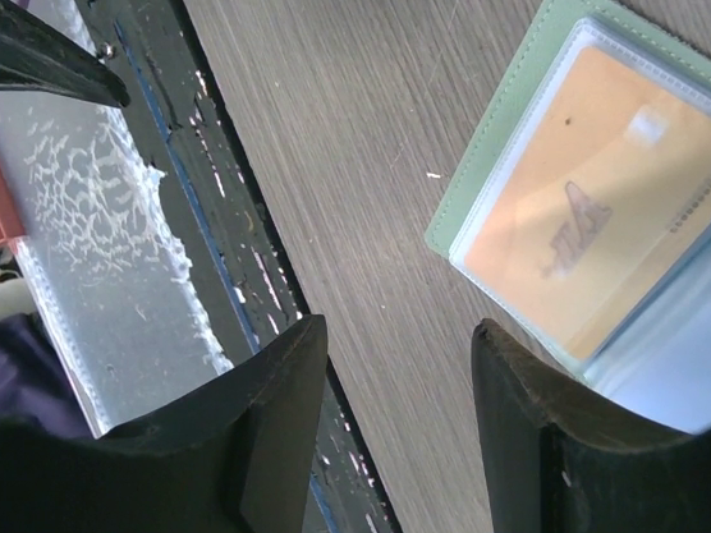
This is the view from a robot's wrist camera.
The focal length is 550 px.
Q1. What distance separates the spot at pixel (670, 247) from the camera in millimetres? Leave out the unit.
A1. 143

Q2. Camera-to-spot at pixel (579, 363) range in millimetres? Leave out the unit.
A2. 177

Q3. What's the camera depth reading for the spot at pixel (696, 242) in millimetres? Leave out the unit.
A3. 138

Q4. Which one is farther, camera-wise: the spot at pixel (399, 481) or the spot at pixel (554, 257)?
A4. spot at pixel (399, 481)

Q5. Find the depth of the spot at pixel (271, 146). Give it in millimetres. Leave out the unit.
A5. 282

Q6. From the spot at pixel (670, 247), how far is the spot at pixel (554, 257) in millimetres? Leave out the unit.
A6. 35

